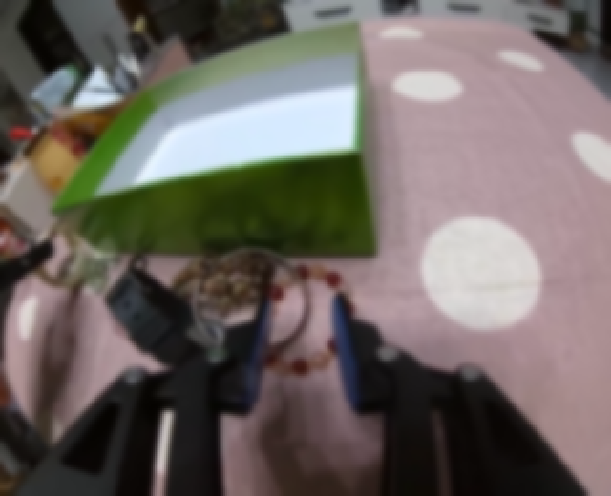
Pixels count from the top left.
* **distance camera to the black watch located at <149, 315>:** 101 millimeters
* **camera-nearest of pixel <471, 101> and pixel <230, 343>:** pixel <230, 343>
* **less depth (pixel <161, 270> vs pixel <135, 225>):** pixel <135, 225>
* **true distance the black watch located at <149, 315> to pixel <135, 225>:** 92 millimeters
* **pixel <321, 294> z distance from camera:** 150 millimeters
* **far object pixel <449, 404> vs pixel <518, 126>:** pixel <518, 126>
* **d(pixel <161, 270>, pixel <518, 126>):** 321 millimeters
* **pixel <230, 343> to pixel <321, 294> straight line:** 71 millimeters
